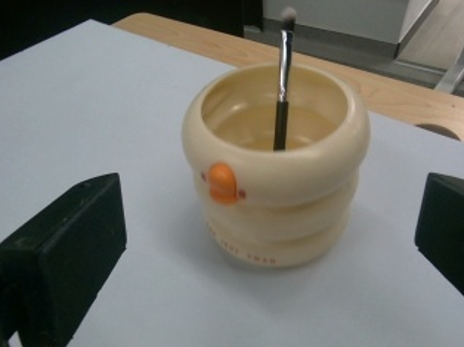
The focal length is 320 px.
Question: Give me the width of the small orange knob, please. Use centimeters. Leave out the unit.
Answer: 1.2

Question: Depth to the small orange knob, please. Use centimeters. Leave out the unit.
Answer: 14.9

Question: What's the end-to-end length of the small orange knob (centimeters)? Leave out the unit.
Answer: 1.9

